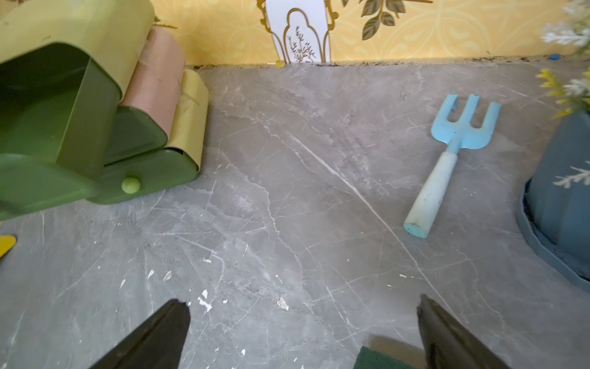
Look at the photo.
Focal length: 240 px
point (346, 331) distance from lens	24.4cm
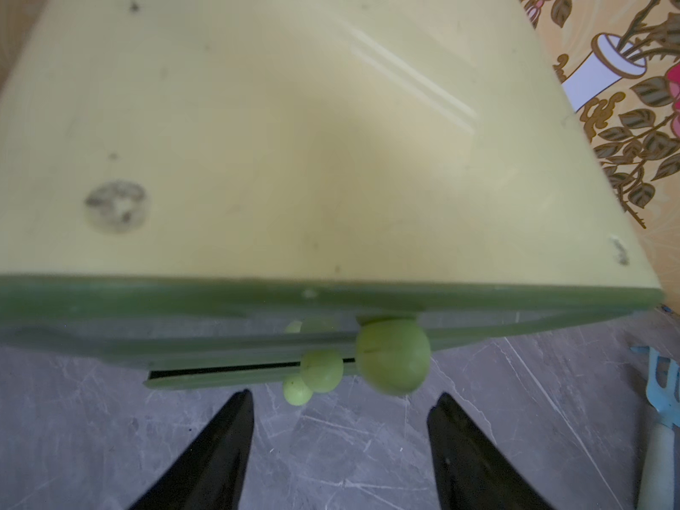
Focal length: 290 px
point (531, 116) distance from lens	10.8cm
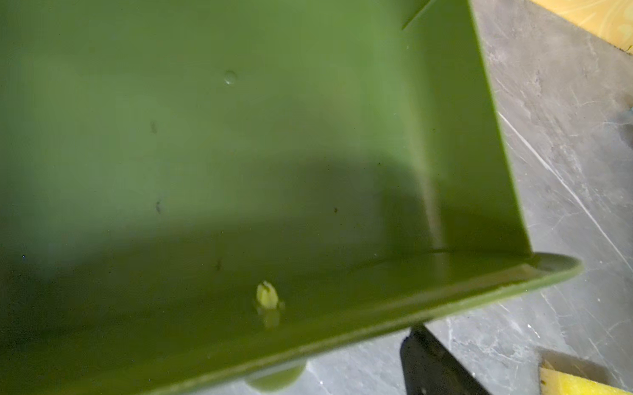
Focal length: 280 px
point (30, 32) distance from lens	8.1cm
